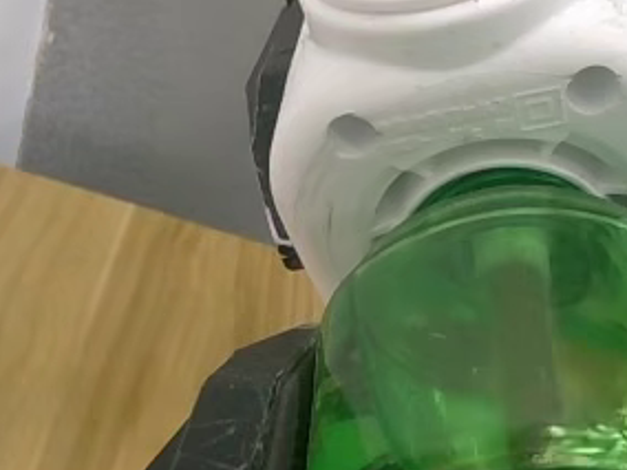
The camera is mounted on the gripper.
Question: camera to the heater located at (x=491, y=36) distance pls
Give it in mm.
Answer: 85 mm

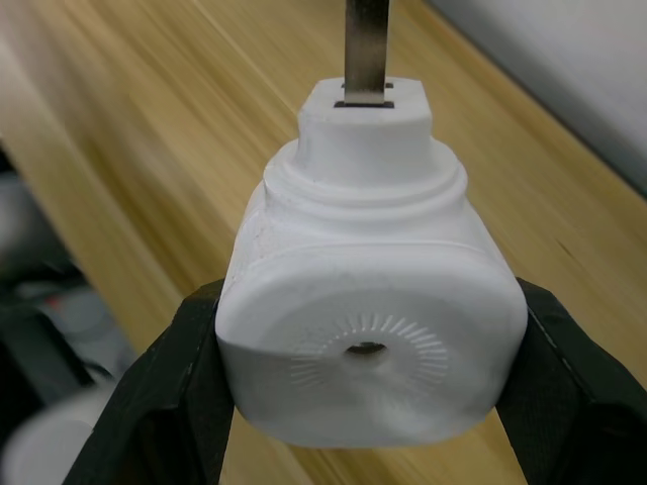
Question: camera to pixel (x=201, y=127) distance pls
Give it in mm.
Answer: 211 mm

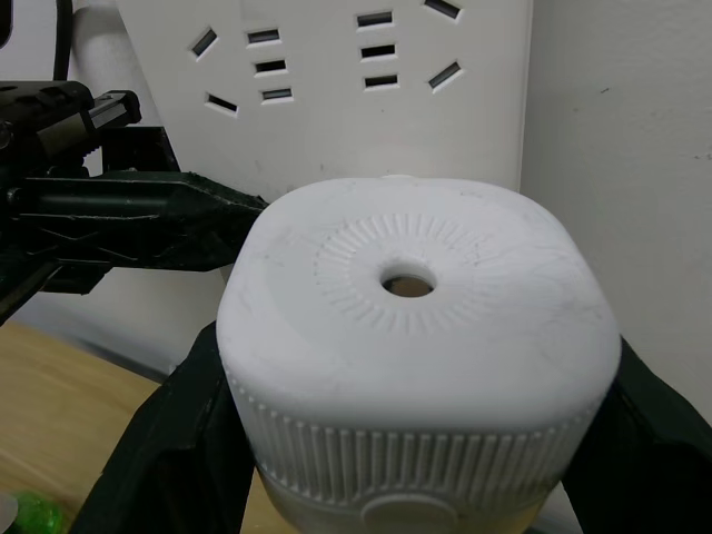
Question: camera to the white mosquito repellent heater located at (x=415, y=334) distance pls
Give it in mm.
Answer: 60 mm

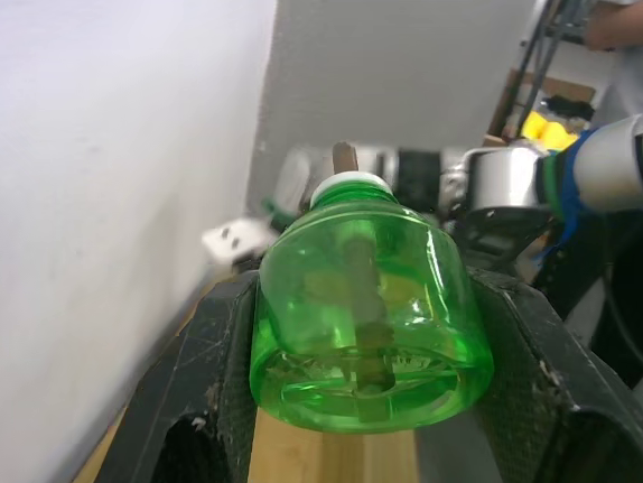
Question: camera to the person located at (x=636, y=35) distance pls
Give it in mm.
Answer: 903 mm

